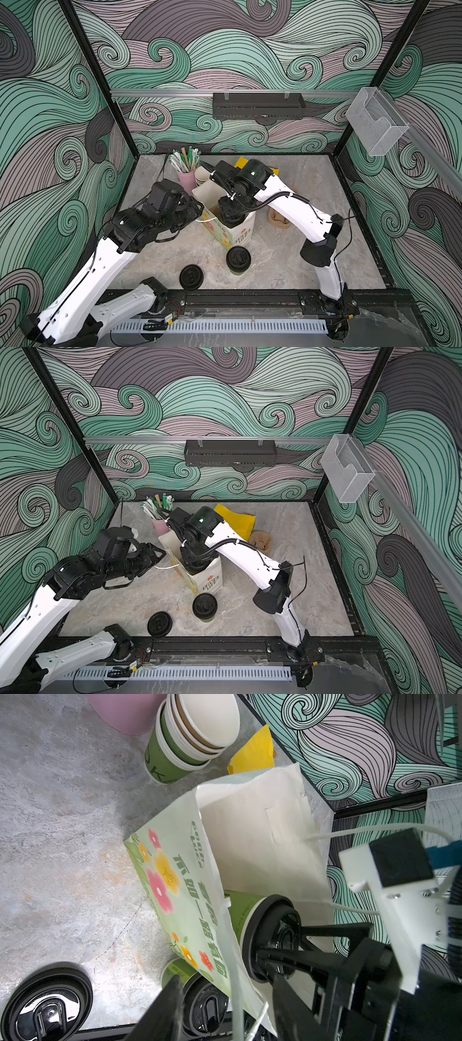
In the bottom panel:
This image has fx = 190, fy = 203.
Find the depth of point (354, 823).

approx. 0.838 m

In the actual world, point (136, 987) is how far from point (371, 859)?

approx. 0.378 m

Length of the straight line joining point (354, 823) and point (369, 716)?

approx. 0.399 m

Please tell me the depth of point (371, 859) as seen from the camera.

approx. 0.135 m

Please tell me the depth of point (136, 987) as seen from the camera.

approx. 0.327 m

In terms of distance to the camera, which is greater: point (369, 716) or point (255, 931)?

point (369, 716)

